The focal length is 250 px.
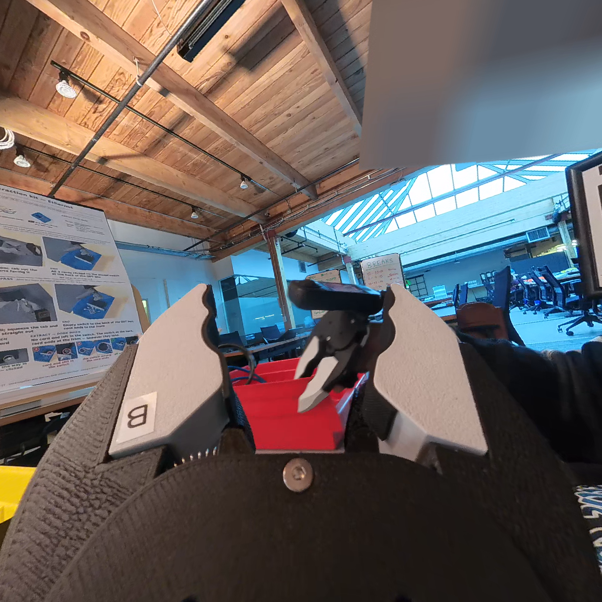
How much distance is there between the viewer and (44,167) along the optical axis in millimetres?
3135

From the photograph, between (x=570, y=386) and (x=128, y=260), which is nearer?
(x=570, y=386)

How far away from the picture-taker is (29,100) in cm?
236.1

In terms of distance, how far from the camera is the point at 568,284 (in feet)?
12.227

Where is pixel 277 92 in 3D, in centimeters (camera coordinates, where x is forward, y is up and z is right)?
(280.4, 231.3, -25.6)

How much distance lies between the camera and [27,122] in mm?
2328

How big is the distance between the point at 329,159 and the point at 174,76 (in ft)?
8.043

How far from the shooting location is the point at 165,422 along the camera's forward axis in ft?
0.205

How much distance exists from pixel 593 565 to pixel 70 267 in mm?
730

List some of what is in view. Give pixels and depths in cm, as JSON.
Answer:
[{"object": "yellow bin", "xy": [13, 488], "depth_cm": 20.6}, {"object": "instruction poster", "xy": [55, 293], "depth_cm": 48.6}]

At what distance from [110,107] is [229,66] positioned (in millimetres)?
1306

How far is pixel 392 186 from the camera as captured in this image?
425.0 centimetres

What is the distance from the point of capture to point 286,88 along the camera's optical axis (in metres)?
2.774

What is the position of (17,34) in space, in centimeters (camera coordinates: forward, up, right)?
(189.9, 200.7, -213.0)

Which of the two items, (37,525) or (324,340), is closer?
(37,525)

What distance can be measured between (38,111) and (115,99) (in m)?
0.708

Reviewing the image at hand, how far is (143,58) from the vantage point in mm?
2101

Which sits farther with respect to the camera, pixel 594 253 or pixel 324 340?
pixel 594 253
